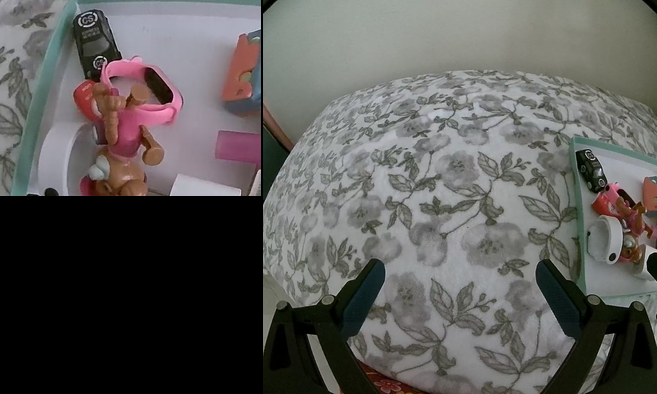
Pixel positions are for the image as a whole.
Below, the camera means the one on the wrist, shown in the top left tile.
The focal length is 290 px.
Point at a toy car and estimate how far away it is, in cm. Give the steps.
Pixel: (95, 45)
Opposite edges: (77, 51), (114, 39)
Span in the image = sqrt((114 - 77)**2 + (51 - 39)**2) = 39 px
True span ~ 3.2 cm
Depth = focal length * true span / span in the image = 290 * 3.2 / 39 = 23.8 cm
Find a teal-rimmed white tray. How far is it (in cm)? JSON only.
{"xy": [184, 44], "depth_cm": 24.7}
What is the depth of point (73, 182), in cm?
18.8
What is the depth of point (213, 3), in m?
0.251
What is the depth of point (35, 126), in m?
0.197
